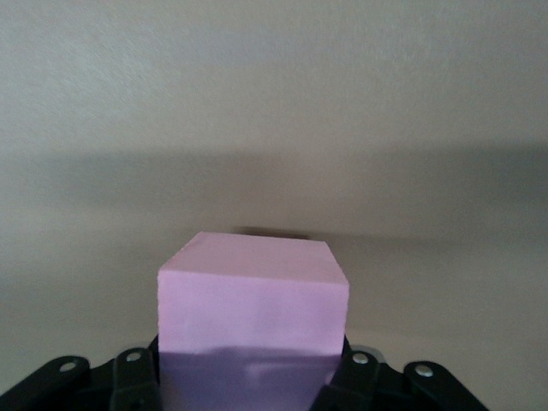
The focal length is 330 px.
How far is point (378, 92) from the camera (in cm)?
16.1
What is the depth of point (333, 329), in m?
0.108
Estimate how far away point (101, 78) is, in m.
0.167
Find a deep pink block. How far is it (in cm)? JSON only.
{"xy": [252, 307], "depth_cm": 10.4}
